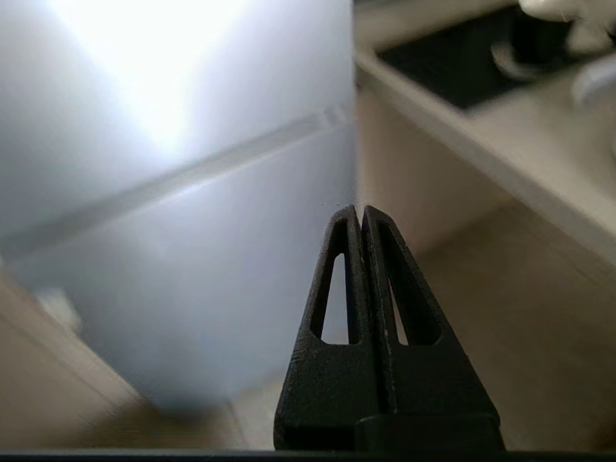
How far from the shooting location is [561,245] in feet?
4.62

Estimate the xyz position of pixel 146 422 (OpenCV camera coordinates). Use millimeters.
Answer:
(-465, 552, 1209)

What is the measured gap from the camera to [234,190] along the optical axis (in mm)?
731

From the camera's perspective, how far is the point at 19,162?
0.54 metres

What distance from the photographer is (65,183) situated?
58.1 centimetres

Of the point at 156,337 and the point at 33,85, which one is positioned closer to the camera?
the point at 33,85

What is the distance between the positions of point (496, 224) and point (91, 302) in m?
1.34

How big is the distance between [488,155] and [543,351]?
88.2 centimetres

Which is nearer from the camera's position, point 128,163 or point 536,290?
point 128,163

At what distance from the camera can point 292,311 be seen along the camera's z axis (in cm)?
105.0

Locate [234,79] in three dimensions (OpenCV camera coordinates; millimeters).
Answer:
(-106, -220, 604)

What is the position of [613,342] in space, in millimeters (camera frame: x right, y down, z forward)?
(889, 326, 1158)

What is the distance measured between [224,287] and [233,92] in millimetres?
418

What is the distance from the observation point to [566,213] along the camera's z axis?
0.48 meters

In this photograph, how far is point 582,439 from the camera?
1.00 metres

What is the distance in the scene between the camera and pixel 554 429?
1.03 meters

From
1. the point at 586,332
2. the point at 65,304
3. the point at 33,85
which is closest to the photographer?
the point at 33,85

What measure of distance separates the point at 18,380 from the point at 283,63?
81.4cm

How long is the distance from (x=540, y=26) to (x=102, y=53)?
0.61m

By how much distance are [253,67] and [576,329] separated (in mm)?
1195

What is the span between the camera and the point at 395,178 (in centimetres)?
104.7

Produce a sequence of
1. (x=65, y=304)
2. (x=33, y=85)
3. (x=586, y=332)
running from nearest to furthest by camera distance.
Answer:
(x=33, y=85) < (x=65, y=304) < (x=586, y=332)

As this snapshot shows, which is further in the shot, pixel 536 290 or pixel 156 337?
pixel 536 290
